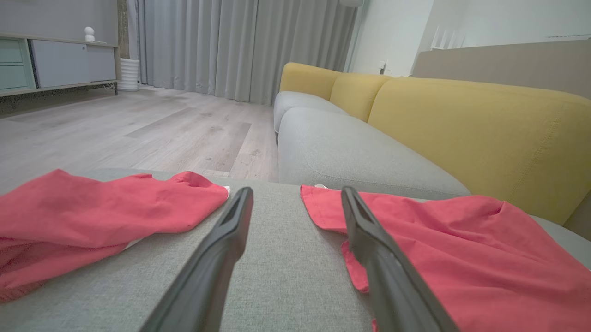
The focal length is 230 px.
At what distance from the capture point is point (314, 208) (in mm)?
333

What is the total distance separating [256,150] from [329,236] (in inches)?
55.37

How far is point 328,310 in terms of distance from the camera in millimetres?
192

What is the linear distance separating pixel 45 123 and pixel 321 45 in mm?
3207

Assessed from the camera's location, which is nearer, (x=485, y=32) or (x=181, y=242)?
(x=181, y=242)

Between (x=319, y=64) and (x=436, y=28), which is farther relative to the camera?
(x=319, y=64)

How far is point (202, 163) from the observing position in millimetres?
1265

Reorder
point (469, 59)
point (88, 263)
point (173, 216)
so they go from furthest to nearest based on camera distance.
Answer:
point (469, 59), point (173, 216), point (88, 263)

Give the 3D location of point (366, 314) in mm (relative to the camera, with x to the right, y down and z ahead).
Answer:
(61, 120, 193)

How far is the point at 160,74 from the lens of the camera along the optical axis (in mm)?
3249

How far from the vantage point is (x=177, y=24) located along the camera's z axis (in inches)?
119.05

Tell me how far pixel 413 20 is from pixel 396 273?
7.617 ft

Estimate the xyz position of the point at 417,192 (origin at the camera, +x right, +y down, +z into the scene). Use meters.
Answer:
(0.339, 0.046, 0.626)

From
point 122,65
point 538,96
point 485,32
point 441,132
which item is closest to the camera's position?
point 538,96

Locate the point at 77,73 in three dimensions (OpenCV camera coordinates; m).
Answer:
(-1.805, -0.858, 1.766)

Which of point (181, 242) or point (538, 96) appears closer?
point (181, 242)

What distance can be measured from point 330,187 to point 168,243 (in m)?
0.430

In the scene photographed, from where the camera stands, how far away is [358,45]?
295.4cm

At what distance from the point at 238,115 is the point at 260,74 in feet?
3.928

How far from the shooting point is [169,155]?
128.3 centimetres

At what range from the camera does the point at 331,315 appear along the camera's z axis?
188mm

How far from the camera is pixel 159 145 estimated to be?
139.2 centimetres

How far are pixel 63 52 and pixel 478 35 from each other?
3.000 metres
